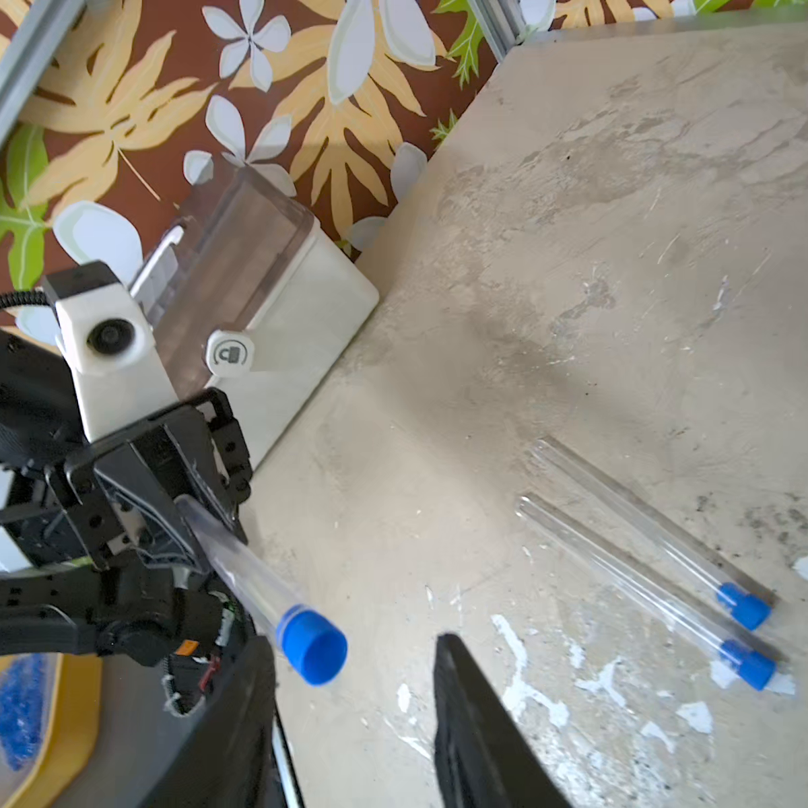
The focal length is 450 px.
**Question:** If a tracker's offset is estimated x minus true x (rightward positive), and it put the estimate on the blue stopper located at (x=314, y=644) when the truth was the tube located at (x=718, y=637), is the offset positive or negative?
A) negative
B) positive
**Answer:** A) negative

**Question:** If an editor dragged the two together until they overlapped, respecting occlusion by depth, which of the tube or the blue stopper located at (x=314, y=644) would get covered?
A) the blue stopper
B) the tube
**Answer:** B) the tube

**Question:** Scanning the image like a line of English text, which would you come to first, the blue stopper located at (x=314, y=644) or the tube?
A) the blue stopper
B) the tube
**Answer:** A) the blue stopper

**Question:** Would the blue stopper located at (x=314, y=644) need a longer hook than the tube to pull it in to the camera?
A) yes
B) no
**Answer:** B) no

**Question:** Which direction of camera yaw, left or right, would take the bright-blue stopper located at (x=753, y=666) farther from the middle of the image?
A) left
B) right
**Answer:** A) left

